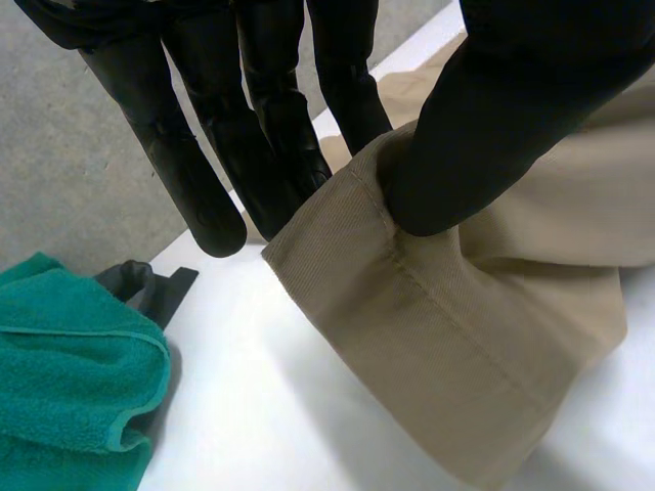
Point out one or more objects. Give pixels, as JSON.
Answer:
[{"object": "hemmed cuff", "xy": [409, 306]}]

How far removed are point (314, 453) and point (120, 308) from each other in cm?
24.8

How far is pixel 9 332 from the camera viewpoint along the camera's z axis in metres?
0.348

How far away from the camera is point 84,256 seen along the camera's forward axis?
0.615 metres

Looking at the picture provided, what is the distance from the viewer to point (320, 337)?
0.280 m

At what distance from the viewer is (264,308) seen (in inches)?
13.63

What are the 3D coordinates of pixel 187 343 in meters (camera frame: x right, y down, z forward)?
(-0.132, 0.089, 0.376)

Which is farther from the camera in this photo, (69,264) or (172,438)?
(69,264)

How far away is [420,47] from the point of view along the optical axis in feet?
2.147

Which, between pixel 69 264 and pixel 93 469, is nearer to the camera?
pixel 93 469

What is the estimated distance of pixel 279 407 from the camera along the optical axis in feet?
0.833

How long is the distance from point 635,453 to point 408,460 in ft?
0.289

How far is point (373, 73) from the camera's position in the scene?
2.333ft

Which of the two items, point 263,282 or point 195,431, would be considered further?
point 263,282

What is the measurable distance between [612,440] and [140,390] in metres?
0.298

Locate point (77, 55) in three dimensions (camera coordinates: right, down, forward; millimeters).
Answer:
(-342, -264, 542)

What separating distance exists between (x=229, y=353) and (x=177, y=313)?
0.451ft

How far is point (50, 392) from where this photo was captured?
0.280 m
